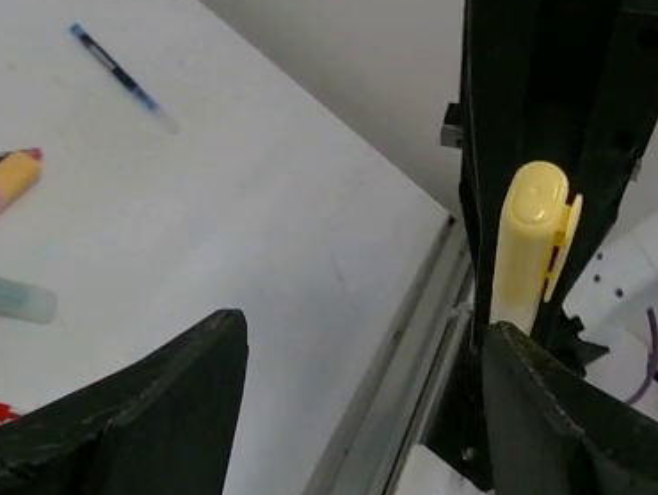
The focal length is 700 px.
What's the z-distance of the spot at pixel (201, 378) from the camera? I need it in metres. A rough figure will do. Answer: Approximately 0.12 m.
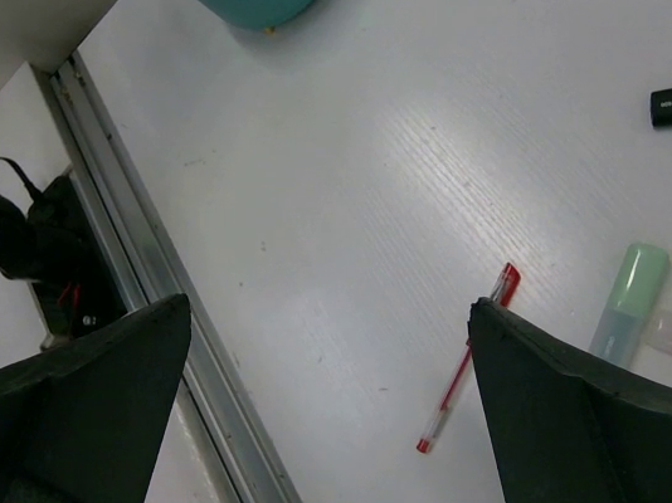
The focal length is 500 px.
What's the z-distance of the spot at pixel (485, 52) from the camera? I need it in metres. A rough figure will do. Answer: Approximately 0.38 m.
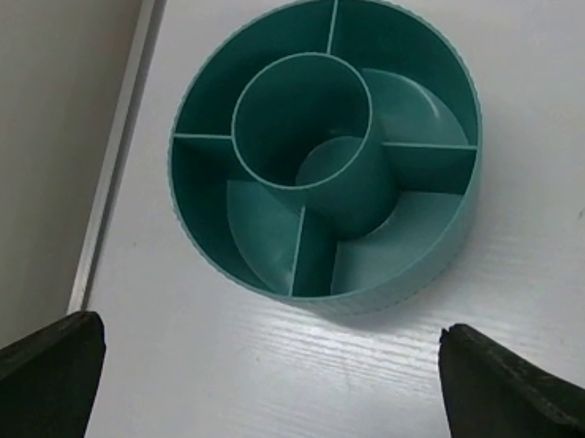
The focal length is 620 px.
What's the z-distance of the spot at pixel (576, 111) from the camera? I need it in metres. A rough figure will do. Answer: Approximately 0.35 m.
